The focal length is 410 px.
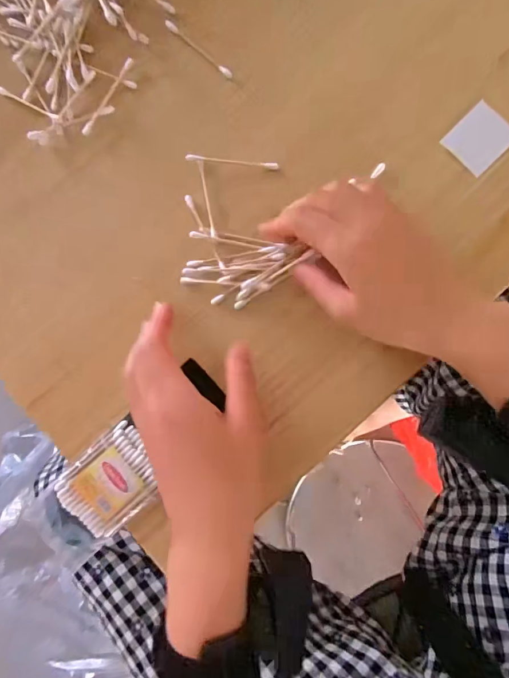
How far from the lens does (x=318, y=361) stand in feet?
1.052

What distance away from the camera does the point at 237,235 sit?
31.9cm

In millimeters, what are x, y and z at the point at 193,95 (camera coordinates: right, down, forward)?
(-49, -196, 335)

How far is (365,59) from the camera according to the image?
315 mm

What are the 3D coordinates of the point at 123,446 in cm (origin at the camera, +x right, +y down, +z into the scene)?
(-10.1, 8.4, 32.2)

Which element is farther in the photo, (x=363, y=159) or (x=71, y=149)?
(x=71, y=149)

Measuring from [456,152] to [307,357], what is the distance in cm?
18.9

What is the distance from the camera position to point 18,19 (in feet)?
1.106

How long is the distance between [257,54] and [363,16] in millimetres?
84

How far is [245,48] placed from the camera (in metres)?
0.328

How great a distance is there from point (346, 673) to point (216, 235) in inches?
14.04

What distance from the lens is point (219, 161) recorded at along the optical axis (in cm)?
32.5

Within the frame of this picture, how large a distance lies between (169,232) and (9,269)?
0.148 meters

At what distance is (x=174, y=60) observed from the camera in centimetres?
33.2

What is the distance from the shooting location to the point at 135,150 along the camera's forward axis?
1.127 ft

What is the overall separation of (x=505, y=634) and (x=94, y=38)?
1.828 ft

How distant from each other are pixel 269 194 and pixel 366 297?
0.127 metres

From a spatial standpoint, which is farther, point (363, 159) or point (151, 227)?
point (151, 227)

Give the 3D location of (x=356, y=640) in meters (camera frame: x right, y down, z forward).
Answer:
(0.086, 0.255, 0.345)

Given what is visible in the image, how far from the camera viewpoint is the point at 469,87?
12.06 inches
